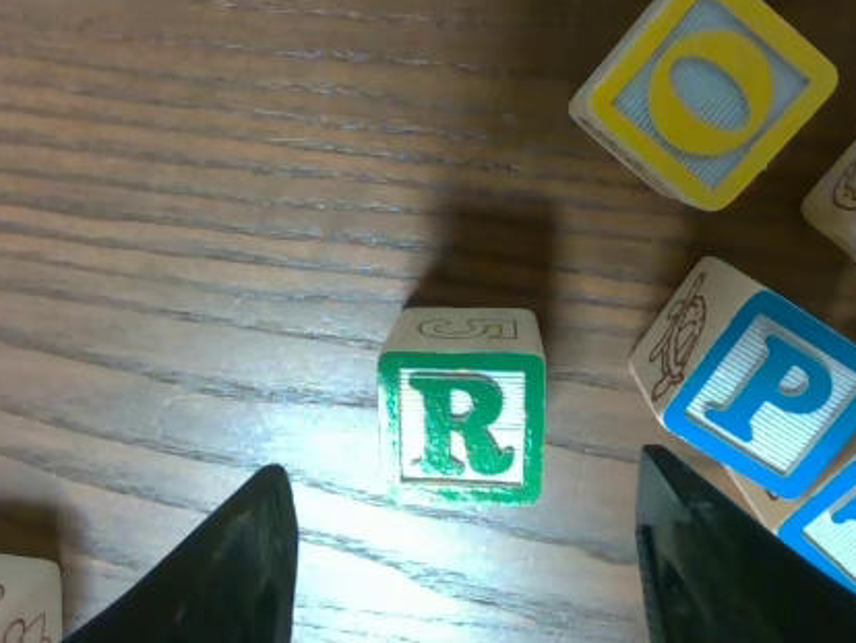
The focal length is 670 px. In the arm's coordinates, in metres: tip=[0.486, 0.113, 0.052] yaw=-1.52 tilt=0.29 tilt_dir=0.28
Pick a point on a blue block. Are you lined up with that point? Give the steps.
Blue block: at (786, 387)
Spot straight below the gripper: (456, 439)
Gap right in the image ≈ 0.058 m
Gap up in the image ≈ 0.011 m
Image right, in the arm's axes = (cos(yaw), sin(yaw)) = (cos(-1.52), sin(-1.52)) = (0.051, -0.999)
Image up, in the arm's axes = (-sin(yaw), cos(yaw)) = (0.999, 0.051)
Move = gap right × image right + gap up × image up = 0.058 × (0.051, -0.999) + 0.011 × (0.999, 0.051) = (0.014, -0.057) m
Target = tip + move = (0.486, 0.113) + (0.014, -0.057) = (0.500, 0.056) m
Distance to move = √(0.014² + (-0.057)²) = 0.059 m
Lined up (within 0.02 m)? 0.059 ≥ 0.02, so no
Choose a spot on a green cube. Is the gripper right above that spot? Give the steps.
Green cube: at (464, 354)
Spot straight below the gripper: (456, 439)
Gap right in the image ≈ 0.002 m
Gap up in the image ≈ 0.016 m
Image right, in the arm's axes = (cos(yaw), sin(yaw)) = (cos(-1.52), sin(-1.52)) = (0.051, -0.999)
Image up, in the arm's axes = (-sin(yaw), cos(yaw)) = (0.999, 0.051)
Move = gap right × image right + gap up × image up = 0.002 × (0.051, -0.999) + 0.016 × (0.999, 0.051) = (0.016, -0.001) m
Target = tip + move = (0.486, 0.113) + (0.016, -0.001) = (0.502, 0.112) m
Distance to move = √(0.016² + (-0.001)²) = 0.016 m
Lined up (within 0.02 m)? 0.016 < 0.02, so yes
